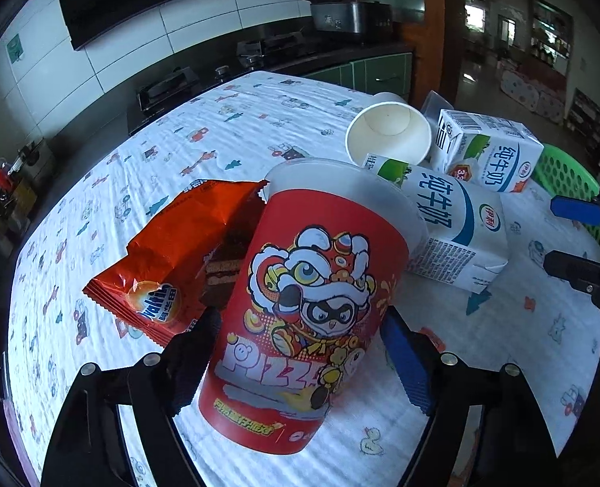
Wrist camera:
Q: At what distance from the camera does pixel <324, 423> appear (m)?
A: 0.11 m, roughly.
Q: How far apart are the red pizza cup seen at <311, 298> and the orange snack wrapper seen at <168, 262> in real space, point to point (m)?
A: Roughly 0.06 m.
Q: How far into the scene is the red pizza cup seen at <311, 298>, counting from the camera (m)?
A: The red pizza cup seen at <311, 298> sits about 0.08 m away.
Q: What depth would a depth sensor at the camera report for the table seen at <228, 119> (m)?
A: Its depth is about 0.33 m.
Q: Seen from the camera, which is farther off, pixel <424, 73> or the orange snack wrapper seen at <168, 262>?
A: Pixel <424, 73>, it's more distant.
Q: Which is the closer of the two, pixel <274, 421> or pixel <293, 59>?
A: pixel <274, 421>
